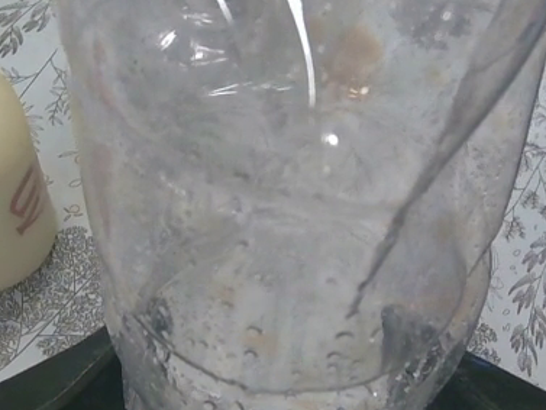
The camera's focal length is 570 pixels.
Quick one: depth of point (81,391) (mm)? Reply in plain English.
About 91 mm from the camera.
Tell me the distance from the viewpoint to point (44,196). I need it in mm. Reply in plain English.
The camera is 290 mm from point (44,196).
Depth to point (54,360), please. I need it in mm. Reply in plain English.
I'd say 101 mm.
Camera distance of point (469,346) (mm)? Reply in plain English.
It's roughly 350 mm from the lens.
Is point (58,78) more remote from the camera than point (71,242)? Return a boolean.
true
please estimate depth for point (48,177)
I need it in mm. Reply in plain English.
350 mm or so.
Measure point (48,177) to point (469,346), straight line. I need it in mm. Reply in plain English.
Somewhere around 282 mm.
